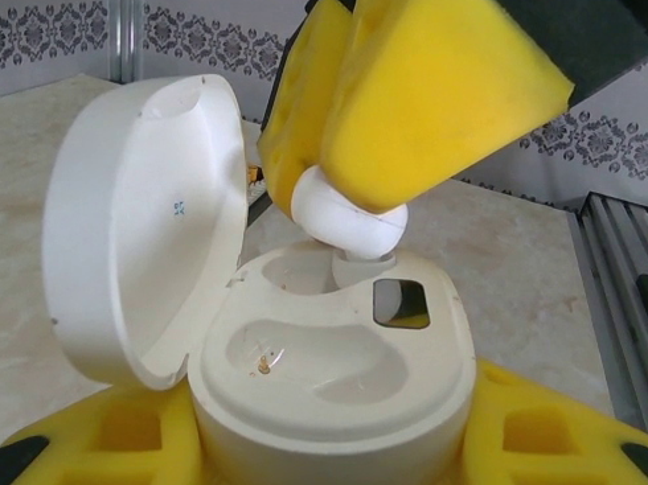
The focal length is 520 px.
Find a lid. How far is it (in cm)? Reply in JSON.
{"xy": [146, 204], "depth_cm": 7.6}
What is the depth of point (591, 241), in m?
0.607
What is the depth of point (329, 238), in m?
0.091
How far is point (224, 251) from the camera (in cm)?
10.0
